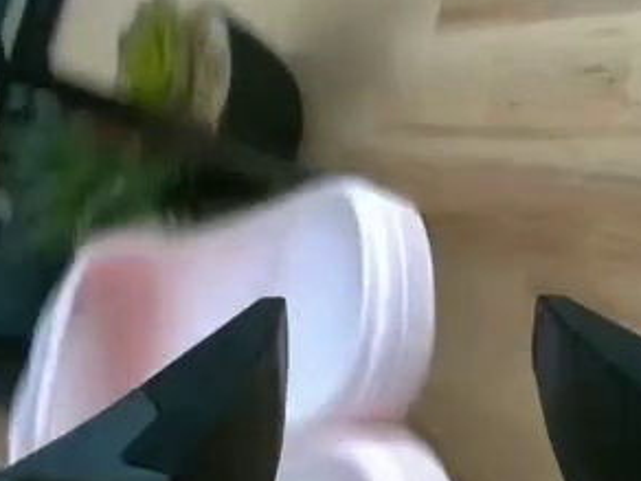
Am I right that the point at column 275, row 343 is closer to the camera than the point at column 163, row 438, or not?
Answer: nope
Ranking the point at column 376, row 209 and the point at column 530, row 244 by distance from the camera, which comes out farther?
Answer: the point at column 530, row 244
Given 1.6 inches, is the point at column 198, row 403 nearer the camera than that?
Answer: nope
